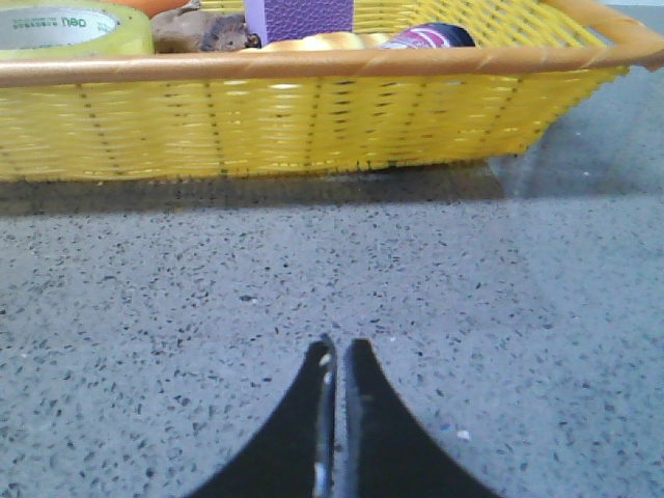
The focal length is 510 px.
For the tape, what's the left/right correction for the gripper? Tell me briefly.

Roughly 16.7 cm to the left for the tape.

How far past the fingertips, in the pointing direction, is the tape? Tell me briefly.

21.9 cm along the approach axis.

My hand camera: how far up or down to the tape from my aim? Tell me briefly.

Target offset 8.0 cm up.

